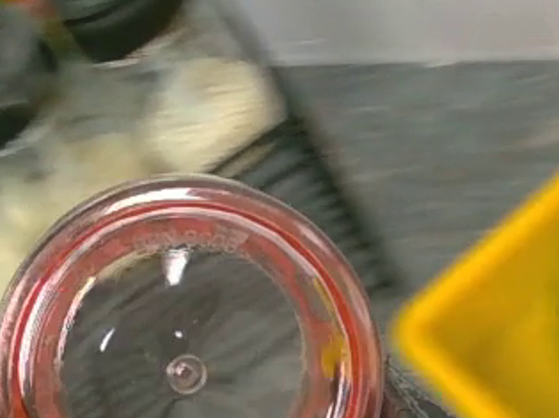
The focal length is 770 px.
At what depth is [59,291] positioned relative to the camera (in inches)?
4.80

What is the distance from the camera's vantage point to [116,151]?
35.3 cm

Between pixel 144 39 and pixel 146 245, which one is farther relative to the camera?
pixel 144 39

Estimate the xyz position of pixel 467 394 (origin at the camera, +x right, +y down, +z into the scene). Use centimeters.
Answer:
(8.4, 8.4, 34.8)

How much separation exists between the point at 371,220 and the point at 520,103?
4.67 inches

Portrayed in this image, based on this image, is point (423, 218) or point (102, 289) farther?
point (423, 218)

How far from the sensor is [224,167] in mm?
342

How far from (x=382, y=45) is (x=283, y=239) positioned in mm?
465

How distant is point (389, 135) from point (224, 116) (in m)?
0.209

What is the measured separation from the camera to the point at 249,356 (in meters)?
0.128

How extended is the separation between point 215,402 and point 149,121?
0.825 feet

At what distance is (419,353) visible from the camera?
1.211 feet

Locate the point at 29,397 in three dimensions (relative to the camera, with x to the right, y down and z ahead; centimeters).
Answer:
(-4.0, 3.0, 11.7)

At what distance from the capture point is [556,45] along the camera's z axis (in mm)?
518

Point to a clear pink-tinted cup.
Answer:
(185, 372)

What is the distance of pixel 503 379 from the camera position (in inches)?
16.04

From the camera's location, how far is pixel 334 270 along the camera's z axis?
5.12 inches

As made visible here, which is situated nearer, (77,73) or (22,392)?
(22,392)
